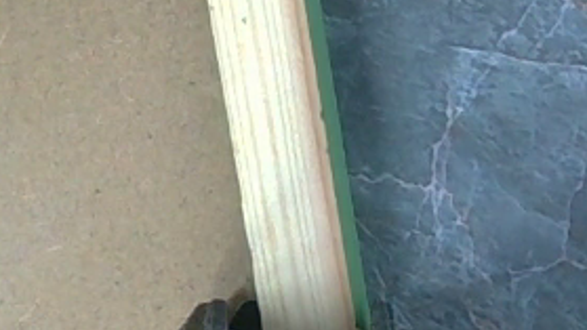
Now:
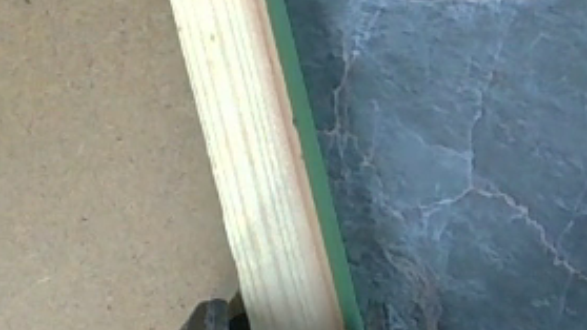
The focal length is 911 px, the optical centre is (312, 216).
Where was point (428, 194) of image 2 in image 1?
[519, 260]
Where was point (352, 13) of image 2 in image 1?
[460, 68]
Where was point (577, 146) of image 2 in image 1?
out of view
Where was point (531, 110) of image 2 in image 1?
out of view
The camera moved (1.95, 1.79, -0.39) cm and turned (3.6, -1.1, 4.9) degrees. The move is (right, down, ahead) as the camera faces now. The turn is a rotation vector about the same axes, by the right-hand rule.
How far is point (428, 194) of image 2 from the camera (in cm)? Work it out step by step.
Match in image 1: (519, 260)
Lens distortion: small
Without the rotation = (519, 260) rotated by (-3.6, 1.1, -4.9) degrees = (544, 299)
Parallax in x = 544 - 428 = 116 px
Pixels from centre = 544 - 312 = 232 px
Depth = (focal length * move right - pixels from centre * move ahead) / parallax = (911 * 1.95 - 232 * (-0.39)) / 116 = (1776.45 - (-90.48)) / 116 = 1866.93 / 116 = 16.1 cm
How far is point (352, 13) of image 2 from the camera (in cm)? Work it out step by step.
Match in image 1: (460, 68)
Lens distortion: small
Without the rotation = (460, 68) rotated by (-3.6, 1.1, -4.9) degrees = (466, 113)
Parallax in x = 466 - 352 = 114 px
Pixels from centre = 466 - 312 = 154 px
Depth = (focal length * move right - pixels from centre * move ahead) / parallax = (911 * 1.95 - 154 * (-0.39)) / 114 = (1776.45 - (-60.06)) / 114 = 1836.51 / 114 = 16.1 cm
